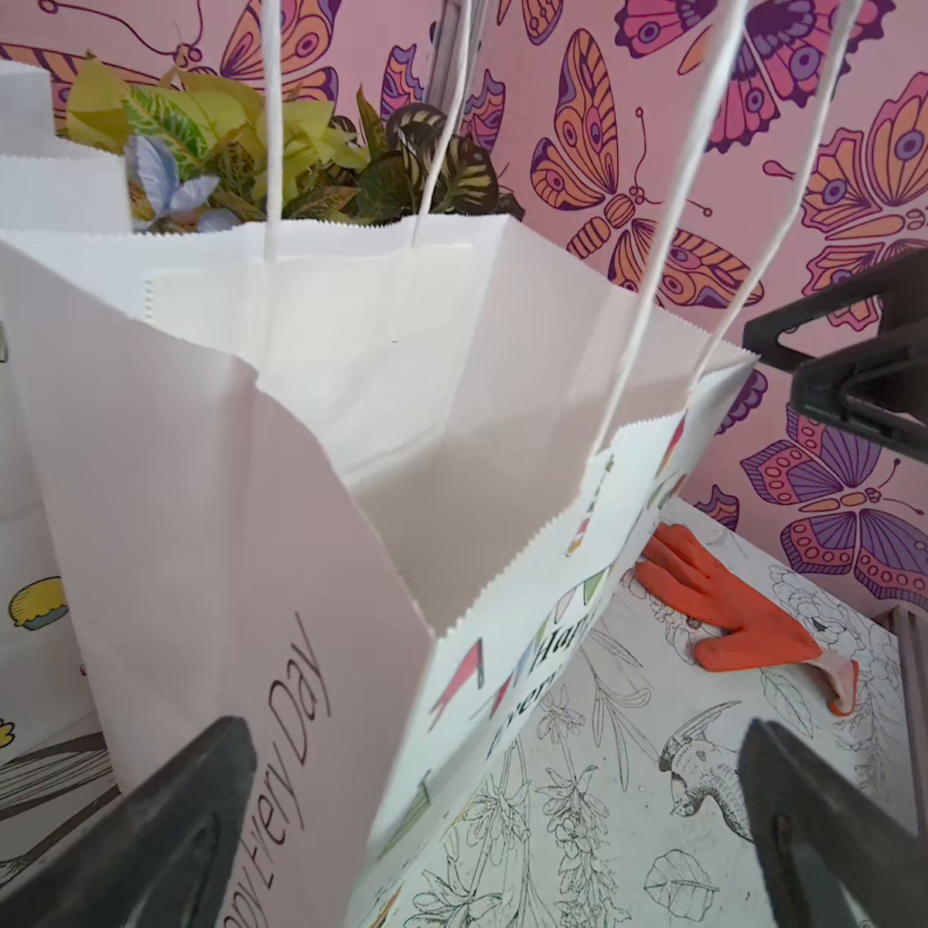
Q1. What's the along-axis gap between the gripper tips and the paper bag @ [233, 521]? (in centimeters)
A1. 3.6 cm

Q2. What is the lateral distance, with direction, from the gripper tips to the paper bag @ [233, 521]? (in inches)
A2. left by 2.4 in

